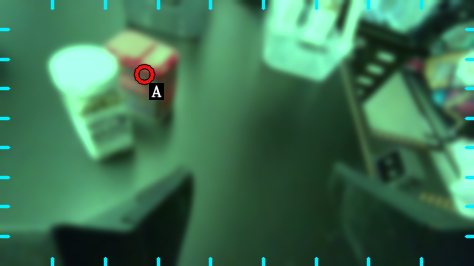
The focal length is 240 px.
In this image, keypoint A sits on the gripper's left.
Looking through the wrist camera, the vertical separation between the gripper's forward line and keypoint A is 32 mm up.
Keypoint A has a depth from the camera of 237 mm.
